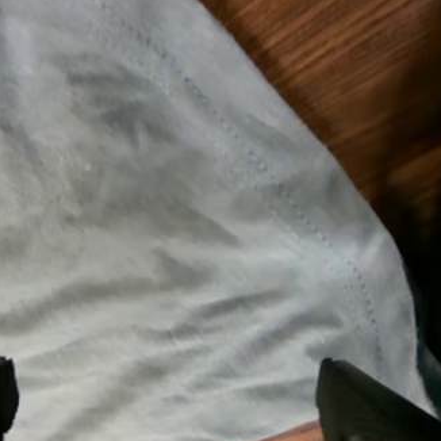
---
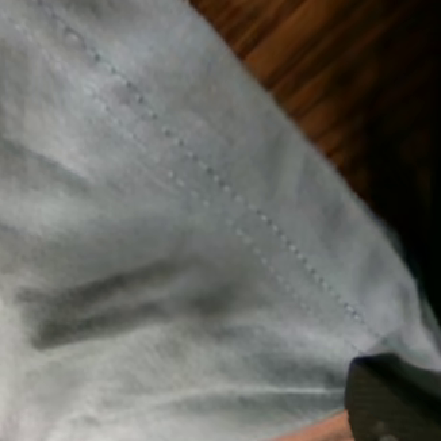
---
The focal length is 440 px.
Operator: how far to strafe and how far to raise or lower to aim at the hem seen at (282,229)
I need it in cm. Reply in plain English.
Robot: Approximately 2.1 centimeters to the right and 3.5 centimeters up.
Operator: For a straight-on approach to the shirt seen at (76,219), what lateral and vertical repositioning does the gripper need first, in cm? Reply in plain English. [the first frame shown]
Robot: Correction is 3.1 centimeters to the left and 0.9 centimeters up.
